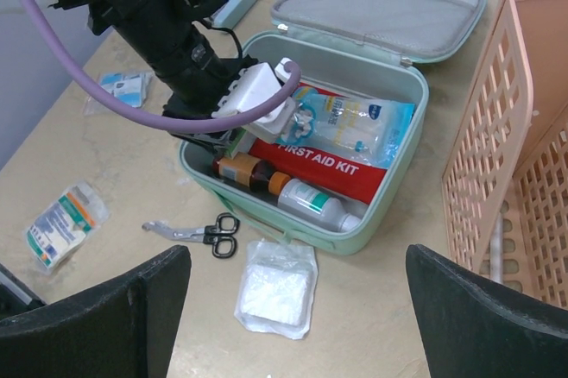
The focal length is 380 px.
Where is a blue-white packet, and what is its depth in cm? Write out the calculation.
Position in the image: (351, 127)
Edge pixels: (338, 155), (351, 99)
Apparent size = √((351 - 338)² + (155 - 99)²) = 57 px
Actual size ≈ 7.4 cm
Depth = focal length × actual size / apparent size = 380 × 7.4 / 57 = 49.3 cm
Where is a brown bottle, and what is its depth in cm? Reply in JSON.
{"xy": [244, 168], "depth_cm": 46.7}
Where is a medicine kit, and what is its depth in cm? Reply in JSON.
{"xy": [356, 42], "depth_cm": 45.3}
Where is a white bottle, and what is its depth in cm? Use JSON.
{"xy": [303, 200], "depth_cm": 43.8}
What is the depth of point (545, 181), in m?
0.364
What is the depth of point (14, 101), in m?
0.628
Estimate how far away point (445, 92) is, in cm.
50.6
